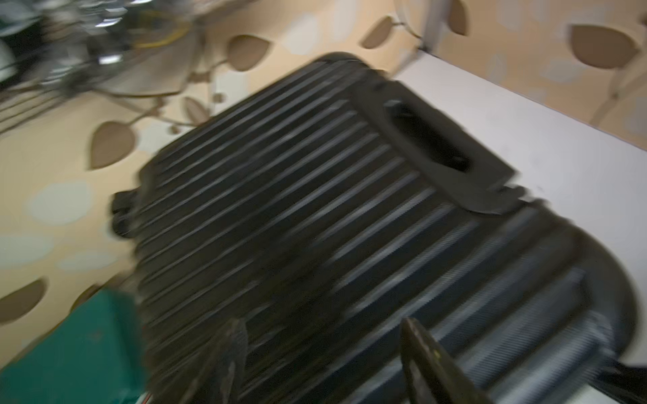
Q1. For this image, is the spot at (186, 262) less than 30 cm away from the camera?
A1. Yes

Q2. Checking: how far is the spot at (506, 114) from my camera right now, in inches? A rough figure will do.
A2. 19 in

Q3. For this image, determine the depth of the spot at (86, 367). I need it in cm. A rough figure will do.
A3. 34 cm

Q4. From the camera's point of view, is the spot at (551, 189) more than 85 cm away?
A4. No

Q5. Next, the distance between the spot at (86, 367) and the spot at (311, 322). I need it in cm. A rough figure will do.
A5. 42 cm

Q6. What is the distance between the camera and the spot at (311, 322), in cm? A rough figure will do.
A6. 17 cm

